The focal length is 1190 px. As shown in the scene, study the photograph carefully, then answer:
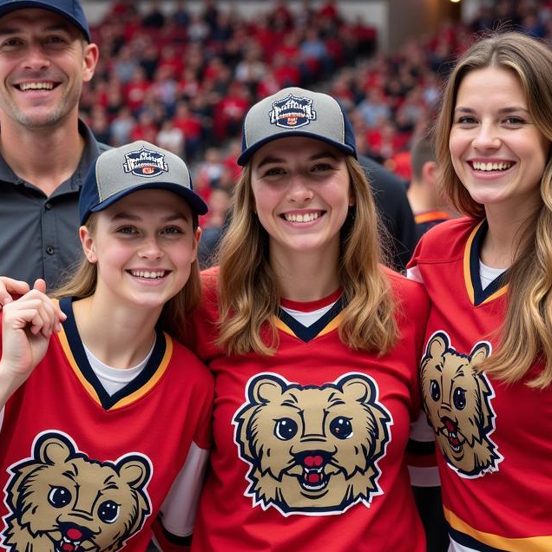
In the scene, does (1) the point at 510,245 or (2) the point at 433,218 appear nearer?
(1) the point at 510,245

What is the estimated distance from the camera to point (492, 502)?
2.10 m

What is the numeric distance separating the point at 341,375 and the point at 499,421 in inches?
12.1

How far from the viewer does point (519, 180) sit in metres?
2.11

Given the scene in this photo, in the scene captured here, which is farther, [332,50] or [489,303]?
[332,50]

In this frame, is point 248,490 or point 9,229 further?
point 9,229

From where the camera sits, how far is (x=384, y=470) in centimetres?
218

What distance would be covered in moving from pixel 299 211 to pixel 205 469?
53cm

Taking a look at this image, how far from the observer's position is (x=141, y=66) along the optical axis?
19.3 meters

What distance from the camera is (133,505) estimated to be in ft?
7.13

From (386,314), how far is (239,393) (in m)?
0.31

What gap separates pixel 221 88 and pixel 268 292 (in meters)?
16.2

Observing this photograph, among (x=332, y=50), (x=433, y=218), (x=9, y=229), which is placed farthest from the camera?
(x=332, y=50)

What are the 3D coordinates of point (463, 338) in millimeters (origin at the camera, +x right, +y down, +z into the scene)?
(340, 112, 2145)

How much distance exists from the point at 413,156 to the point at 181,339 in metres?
2.82

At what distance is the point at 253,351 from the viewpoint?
224 centimetres

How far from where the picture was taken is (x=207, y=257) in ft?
10.8

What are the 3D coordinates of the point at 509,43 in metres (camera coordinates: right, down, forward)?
(0.42, -0.42, 2.14)

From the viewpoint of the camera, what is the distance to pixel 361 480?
215cm

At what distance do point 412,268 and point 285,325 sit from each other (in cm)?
33

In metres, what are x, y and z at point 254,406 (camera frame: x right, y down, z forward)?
(-0.04, 0.24, 2.19)

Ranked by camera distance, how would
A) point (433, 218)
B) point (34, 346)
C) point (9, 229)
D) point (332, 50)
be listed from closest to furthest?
point (34, 346)
point (9, 229)
point (433, 218)
point (332, 50)

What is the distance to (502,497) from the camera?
2.09 metres
